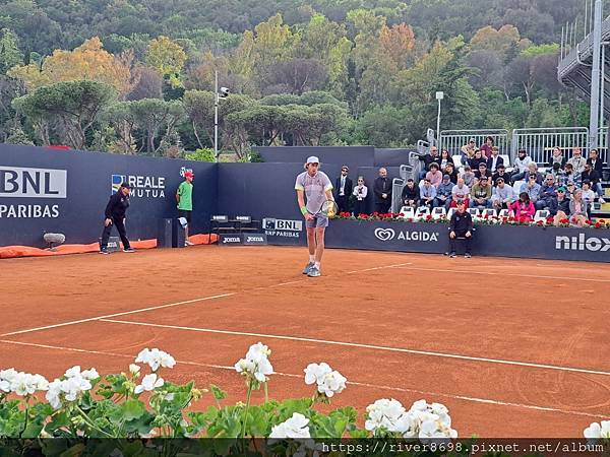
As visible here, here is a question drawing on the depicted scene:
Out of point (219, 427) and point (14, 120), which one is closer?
point (219, 427)

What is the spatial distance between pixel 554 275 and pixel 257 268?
18.1 ft

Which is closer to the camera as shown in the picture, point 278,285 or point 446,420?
point 446,420

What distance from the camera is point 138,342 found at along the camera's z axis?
21.7ft

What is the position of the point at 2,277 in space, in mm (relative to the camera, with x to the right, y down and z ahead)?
(-4951, 807, 12234)

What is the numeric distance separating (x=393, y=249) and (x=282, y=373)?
1558 centimetres

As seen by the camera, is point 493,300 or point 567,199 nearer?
point 493,300

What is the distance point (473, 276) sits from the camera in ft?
43.5

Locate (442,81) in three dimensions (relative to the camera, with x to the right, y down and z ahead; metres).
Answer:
(10.50, -11.20, 56.97)

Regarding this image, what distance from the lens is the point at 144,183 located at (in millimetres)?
21281

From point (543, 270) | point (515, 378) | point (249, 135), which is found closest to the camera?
point (515, 378)

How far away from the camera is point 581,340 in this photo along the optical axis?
23.4 feet

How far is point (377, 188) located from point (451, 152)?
7408 millimetres

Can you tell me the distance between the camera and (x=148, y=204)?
21.3 metres

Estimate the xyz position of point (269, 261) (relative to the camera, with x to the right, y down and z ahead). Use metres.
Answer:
(-0.75, 0.71, 16.08)

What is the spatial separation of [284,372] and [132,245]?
50.8ft

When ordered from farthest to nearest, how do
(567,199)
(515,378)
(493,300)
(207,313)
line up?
(567,199)
(493,300)
(207,313)
(515,378)

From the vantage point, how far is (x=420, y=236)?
20.5 meters

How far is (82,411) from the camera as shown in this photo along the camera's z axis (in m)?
2.86

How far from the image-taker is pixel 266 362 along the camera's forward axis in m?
2.93

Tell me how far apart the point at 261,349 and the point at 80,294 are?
24.7ft

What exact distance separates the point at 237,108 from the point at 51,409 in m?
61.1

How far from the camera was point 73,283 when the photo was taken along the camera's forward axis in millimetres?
11258
